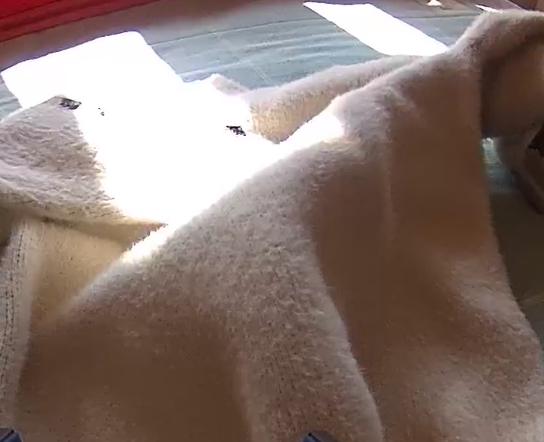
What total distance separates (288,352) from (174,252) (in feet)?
0.269

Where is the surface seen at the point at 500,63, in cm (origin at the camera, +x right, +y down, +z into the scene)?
(18.8, -13.1, 41.8)

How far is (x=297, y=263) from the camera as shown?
0.880 ft

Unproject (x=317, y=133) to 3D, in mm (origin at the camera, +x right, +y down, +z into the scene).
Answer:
(30, -56, 358)

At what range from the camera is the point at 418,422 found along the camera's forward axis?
0.290 meters

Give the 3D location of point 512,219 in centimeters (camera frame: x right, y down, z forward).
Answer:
(20.3, -0.7, 44.2)

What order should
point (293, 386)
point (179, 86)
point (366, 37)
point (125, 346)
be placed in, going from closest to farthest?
1. point (293, 386)
2. point (125, 346)
3. point (179, 86)
4. point (366, 37)

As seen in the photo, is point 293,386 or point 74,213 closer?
point 293,386

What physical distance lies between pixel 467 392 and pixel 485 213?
0.146 m

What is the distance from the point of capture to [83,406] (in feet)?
0.892

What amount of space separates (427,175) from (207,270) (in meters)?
0.196

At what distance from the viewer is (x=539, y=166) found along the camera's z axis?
0.453 metres

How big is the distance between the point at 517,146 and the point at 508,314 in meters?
0.188

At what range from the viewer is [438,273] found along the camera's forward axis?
36.5 cm

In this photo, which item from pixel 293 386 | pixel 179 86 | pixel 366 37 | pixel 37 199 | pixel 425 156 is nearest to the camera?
pixel 293 386

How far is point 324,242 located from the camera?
295 millimetres

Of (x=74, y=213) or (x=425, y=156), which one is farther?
(x=425, y=156)

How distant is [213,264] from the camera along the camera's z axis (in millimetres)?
275

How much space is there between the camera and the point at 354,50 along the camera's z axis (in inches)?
26.66

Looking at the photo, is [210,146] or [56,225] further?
[210,146]

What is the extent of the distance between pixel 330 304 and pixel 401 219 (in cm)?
13.2

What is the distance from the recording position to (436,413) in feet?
0.965

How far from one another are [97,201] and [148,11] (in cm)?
53.9
